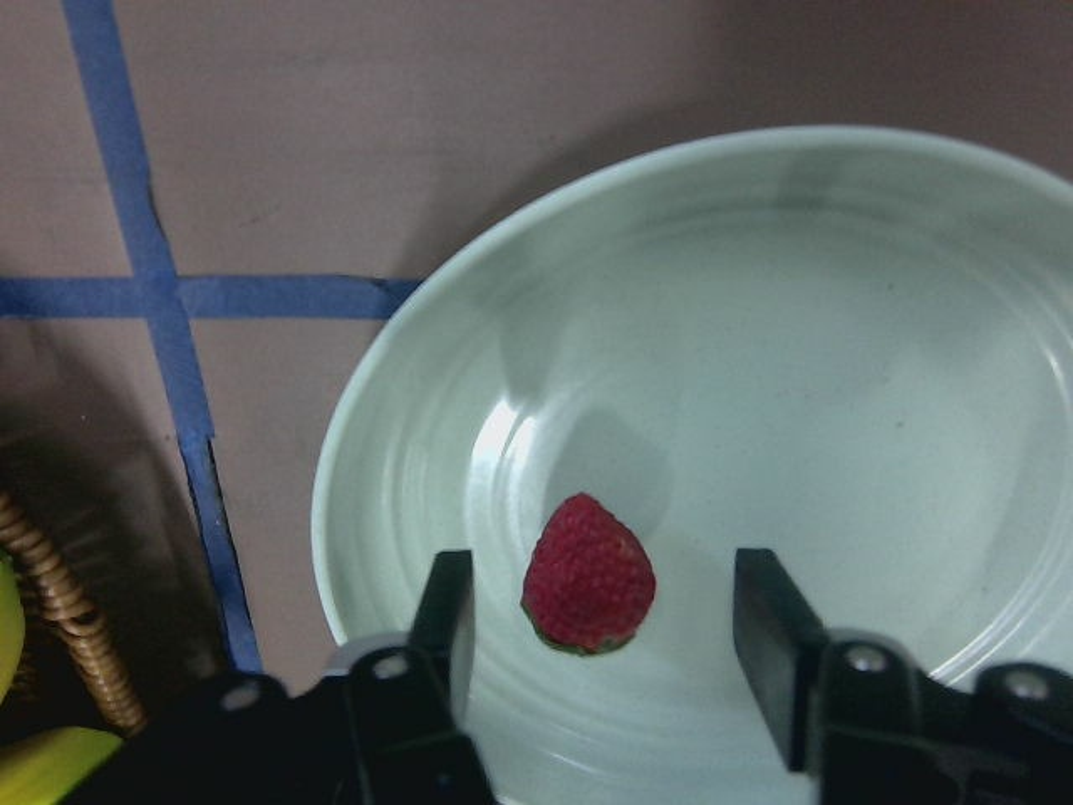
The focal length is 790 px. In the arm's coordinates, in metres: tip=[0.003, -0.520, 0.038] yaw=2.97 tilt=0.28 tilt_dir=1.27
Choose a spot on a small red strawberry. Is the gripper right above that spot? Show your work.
Small red strawberry: pixel (590, 582)
Going straight down, the gripper lands at: (605, 546)
Gap right in the image: about -0.003 m
Gap up in the image: about -0.007 m
Image right, in the arm's axes = (cos(yaw), sin(yaw)) = (cos(2.97), sin(2.97)) = (-0.985, 0.171)
Image up, in the arm's axes = (-sin(yaw), cos(yaw)) = (-0.171, -0.985)
Move = gap right * image right + gap up * image up = -0.003 * (-0.985, 0.171) + (-0.007) * (-0.171, -0.985) = (0.004, 0.006) m
Goal = tip + move = (0.003, -0.520) + (0.004, 0.006) = (0.007, -0.514) m
Distance to move = sqrt(0.004^2 + 0.006^2) = 0.007 m
Lined up (within 0.02 m)? 0.007 < 0.02, so yes
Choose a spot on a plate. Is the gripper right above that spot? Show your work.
Plate: pixel (783, 339)
Going straight down, the gripper lands at: (605, 546)
Gap right in the image: about 0.038 m
Gap up in the image: about 0.041 m
Image right, in the arm's axes = (cos(yaw), sin(yaw)) = (cos(2.97), sin(2.97)) = (-0.985, 0.171)
Image up, in the arm's axes = (-sin(yaw), cos(yaw)) = (-0.171, -0.985)
Move = gap right * image right + gap up * image up = 0.038 * (-0.985, 0.171) + 0.041 * (-0.171, -0.985) = (-0.044, -0.034) m
Goal = tip + move = (0.003, -0.520) + (-0.044, -0.034) = (-0.041, -0.554) m
Distance to move = sqrt((-0.044)^2 + (-0.034)^2) = 0.056 m
Lined up (within 0.02 m)? 0.056 >= 0.02, so no
